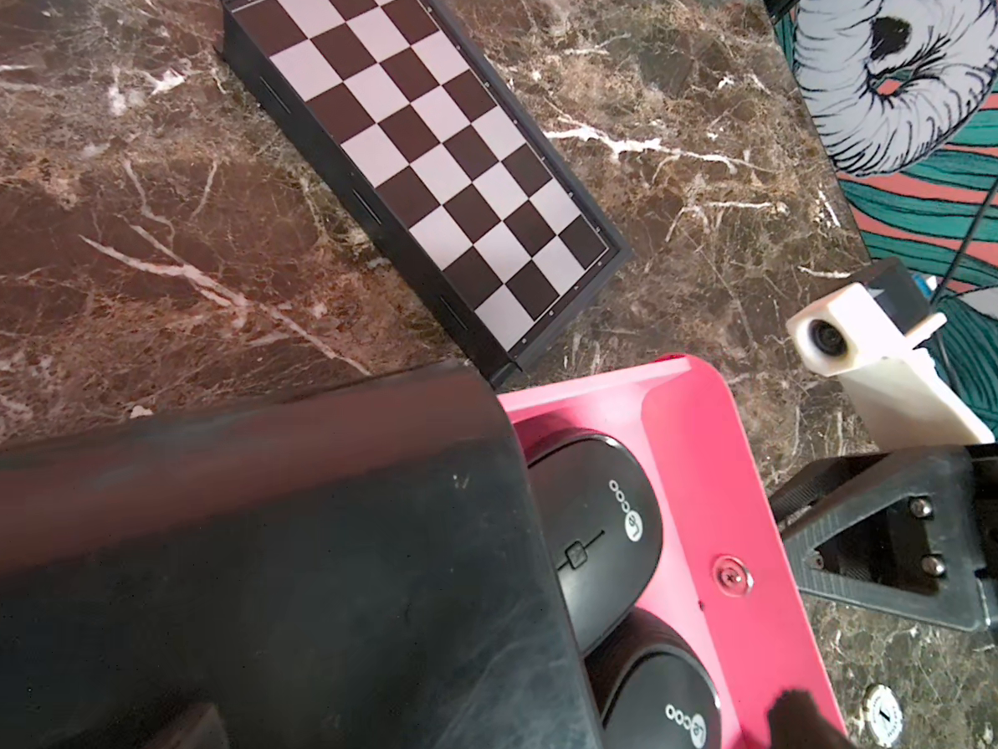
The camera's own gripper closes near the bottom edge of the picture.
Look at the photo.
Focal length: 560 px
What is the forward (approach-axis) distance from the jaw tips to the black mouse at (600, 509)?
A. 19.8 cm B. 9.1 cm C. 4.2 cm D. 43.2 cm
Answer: B
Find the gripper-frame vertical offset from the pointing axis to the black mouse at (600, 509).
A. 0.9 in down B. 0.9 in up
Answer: A
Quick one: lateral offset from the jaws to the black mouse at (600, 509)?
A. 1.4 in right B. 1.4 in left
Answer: A
